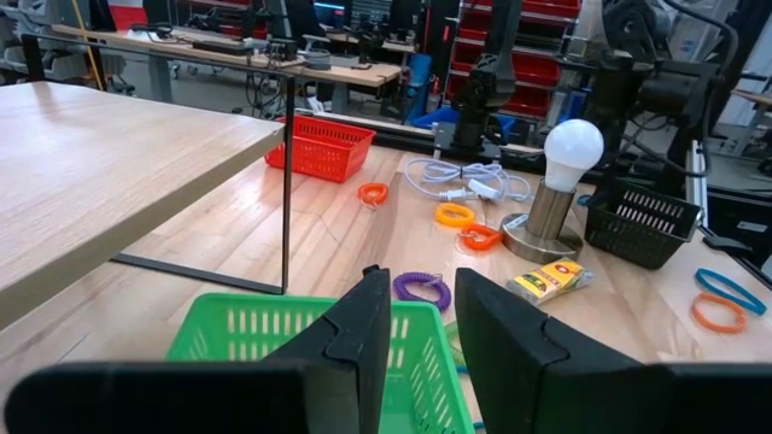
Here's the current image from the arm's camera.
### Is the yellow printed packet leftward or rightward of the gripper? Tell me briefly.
right

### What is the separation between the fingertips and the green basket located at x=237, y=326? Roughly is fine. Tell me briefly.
7in from the fingertips.

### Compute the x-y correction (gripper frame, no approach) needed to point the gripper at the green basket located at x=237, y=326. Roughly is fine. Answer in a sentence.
Move the gripper 4in left and 4in down.

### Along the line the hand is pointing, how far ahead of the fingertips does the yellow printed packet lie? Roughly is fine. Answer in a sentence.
That'd be 10in.

